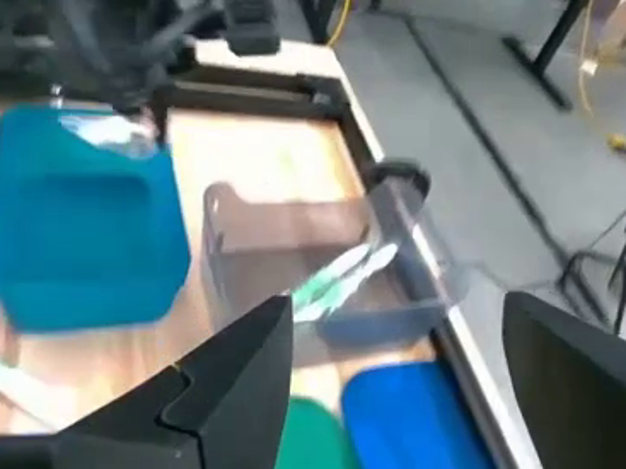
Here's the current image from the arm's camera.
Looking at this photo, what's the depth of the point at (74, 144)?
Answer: 50.6 centimetres
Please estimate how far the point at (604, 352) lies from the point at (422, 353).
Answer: 41.9 centimetres
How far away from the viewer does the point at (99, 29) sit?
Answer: 29.2 centimetres
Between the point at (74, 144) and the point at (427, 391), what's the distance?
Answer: 37.7 centimetres
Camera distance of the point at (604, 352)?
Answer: 7.4 centimetres
